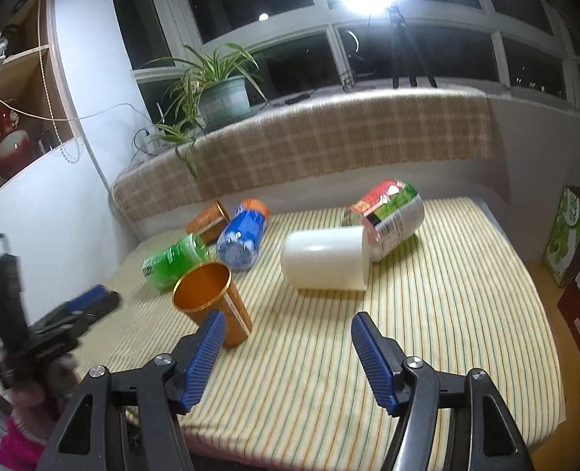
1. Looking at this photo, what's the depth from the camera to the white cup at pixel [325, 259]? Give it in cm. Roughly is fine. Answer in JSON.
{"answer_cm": 24}
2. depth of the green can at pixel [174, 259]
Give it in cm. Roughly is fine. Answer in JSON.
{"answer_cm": 35}
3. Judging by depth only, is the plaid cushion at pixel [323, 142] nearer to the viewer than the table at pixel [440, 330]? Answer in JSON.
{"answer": false}
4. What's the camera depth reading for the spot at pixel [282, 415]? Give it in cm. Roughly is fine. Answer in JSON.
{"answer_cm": 17}
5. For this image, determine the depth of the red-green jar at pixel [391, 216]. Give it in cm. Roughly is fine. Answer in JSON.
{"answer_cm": 26}
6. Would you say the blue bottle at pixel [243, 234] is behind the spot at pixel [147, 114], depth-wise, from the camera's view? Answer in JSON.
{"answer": false}
